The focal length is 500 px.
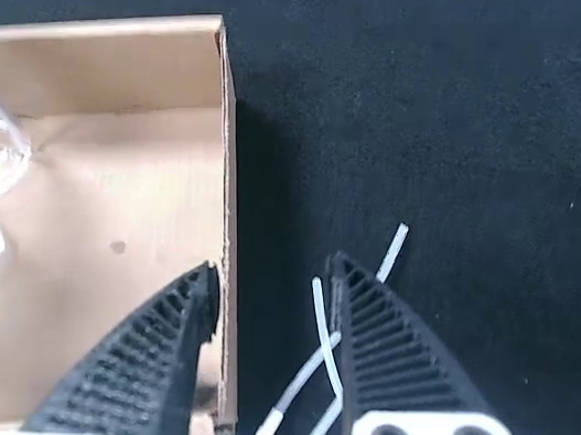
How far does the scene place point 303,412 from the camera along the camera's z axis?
0.606 feet

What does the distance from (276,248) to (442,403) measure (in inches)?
5.00

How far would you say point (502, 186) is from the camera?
219mm

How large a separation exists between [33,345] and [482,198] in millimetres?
193

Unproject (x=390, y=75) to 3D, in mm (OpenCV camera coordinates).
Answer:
(48, -68, 242)

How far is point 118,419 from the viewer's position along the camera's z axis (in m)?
0.083

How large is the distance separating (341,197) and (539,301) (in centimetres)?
8.7

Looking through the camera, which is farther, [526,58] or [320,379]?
[526,58]

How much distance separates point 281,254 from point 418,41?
12.9 cm

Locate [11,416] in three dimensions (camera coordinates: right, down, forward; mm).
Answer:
(-105, 75, 185)

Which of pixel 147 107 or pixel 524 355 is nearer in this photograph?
pixel 524 355

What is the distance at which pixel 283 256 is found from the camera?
208 millimetres

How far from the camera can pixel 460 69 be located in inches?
9.54

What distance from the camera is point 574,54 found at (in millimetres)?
244

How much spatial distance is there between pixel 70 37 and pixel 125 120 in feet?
0.157

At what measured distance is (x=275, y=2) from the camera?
0.262 m

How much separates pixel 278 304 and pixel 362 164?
73mm

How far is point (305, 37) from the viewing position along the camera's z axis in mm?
252

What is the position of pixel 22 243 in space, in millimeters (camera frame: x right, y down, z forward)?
(-116, 11, 212)

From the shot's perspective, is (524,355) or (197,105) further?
(197,105)

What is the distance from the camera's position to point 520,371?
190 millimetres
